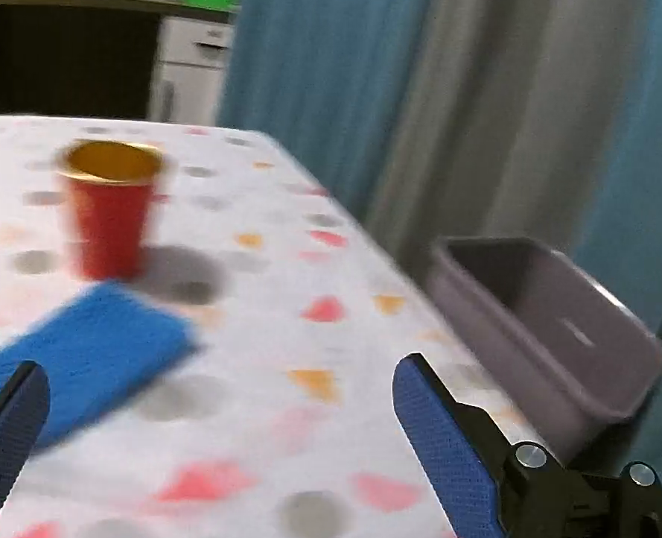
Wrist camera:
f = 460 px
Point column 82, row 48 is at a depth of 1181 millimetres.
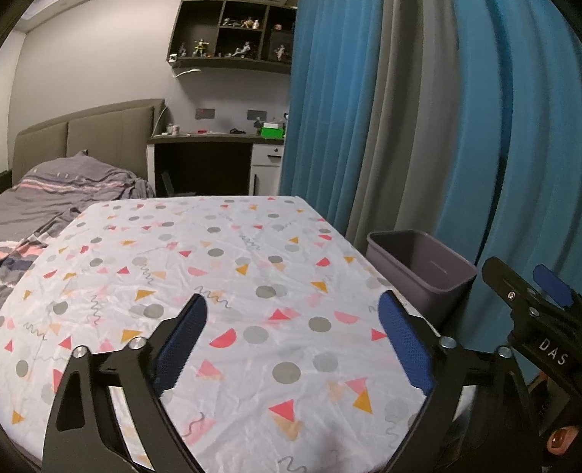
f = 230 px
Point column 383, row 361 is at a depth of 247 millimetres.
